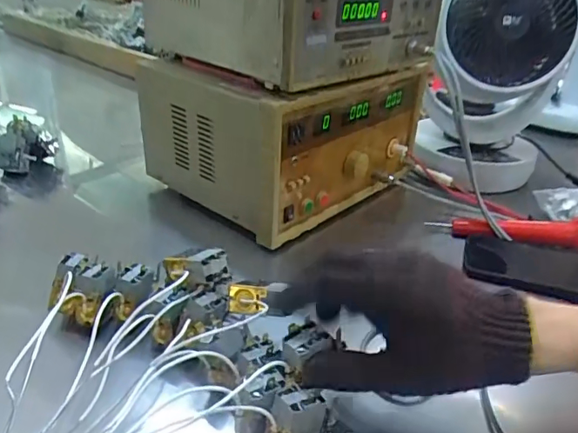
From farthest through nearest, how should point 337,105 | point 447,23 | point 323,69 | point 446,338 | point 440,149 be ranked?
point 440,149, point 447,23, point 337,105, point 323,69, point 446,338

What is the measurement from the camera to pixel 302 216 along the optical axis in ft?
1.958

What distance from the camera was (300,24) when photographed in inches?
15.58

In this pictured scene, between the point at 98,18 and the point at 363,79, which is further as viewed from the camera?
the point at 98,18

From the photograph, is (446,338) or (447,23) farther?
(447,23)

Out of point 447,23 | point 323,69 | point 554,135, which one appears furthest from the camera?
point 554,135

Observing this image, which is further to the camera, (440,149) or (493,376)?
(440,149)

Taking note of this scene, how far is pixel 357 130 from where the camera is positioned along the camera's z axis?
2.127 ft

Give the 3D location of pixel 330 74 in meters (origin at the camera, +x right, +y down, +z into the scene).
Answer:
(0.045, -0.154, 0.534)

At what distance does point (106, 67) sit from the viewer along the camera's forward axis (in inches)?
47.95

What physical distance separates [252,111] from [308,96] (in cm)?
6.9

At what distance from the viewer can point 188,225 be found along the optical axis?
61.9 cm

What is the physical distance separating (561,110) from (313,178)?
648 millimetres

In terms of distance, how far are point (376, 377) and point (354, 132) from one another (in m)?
0.380

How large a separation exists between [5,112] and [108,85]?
1567 millimetres

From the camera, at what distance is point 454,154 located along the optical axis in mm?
768

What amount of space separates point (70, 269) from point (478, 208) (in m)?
0.521

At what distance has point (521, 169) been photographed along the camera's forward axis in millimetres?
768

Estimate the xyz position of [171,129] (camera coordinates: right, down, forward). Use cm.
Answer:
(-14.4, -10.7, 61.1)

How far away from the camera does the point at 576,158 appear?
1.012 meters

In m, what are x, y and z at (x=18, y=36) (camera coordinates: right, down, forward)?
(-0.801, -0.535, 1.473)

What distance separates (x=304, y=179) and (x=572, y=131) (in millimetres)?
714

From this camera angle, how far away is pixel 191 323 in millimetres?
405
